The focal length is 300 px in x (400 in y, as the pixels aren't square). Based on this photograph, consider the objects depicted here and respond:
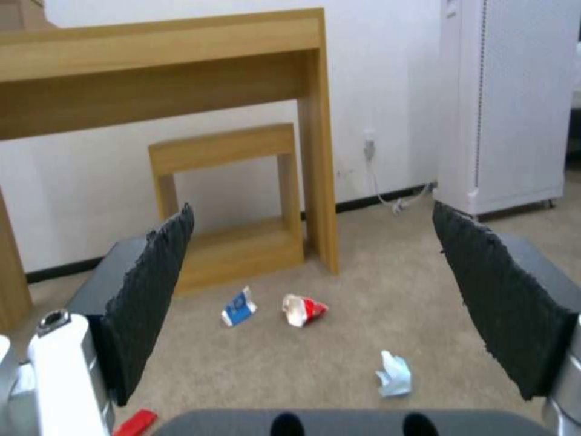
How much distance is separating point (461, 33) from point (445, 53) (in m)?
0.115

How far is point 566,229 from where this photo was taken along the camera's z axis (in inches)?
50.99

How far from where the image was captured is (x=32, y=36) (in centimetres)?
86.8

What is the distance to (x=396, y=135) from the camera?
73.97 inches

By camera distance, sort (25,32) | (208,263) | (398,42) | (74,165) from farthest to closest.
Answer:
1. (398,42)
2. (74,165)
3. (208,263)
4. (25,32)

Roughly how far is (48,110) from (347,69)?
4.865 ft

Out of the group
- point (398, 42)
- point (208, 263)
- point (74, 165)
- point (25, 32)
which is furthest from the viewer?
point (398, 42)

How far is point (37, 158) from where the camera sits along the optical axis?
1.438 metres

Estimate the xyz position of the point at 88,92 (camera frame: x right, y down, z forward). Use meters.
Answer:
(-0.836, -0.388, 1.181)

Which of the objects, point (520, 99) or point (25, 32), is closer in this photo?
point (25, 32)

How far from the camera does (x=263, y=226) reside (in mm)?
1544

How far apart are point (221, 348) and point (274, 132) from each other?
674 millimetres

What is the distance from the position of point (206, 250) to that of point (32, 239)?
3.099 ft

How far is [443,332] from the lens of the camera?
85.5 centimetres

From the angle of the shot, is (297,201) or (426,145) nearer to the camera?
(297,201)

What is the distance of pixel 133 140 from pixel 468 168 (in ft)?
5.643

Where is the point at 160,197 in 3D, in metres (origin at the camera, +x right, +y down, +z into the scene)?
(-0.521, -0.061, 1.148)

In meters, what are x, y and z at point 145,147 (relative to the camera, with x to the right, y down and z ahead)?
(-0.785, -0.286, 1.553)

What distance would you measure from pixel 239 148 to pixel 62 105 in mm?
735

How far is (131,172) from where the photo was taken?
1.554 m

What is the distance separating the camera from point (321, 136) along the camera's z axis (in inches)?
44.81

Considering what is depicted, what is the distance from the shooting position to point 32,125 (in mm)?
1173
